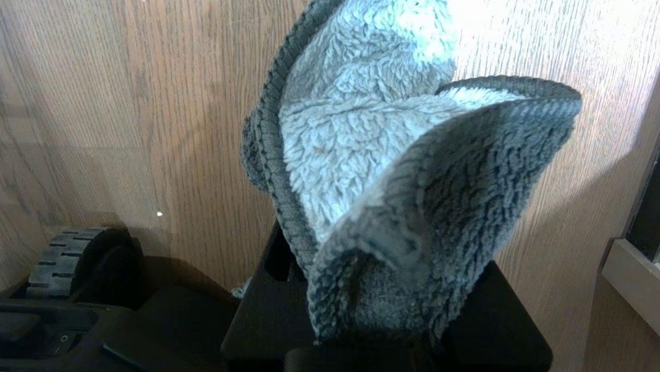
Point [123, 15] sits 437 mm from the camera.
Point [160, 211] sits 544 mm from the camera.
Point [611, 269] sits 609 mm from the camera.
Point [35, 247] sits 584 mm from the camera.
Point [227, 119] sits 485 mm from the camera.
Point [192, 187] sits 526 mm from the camera.
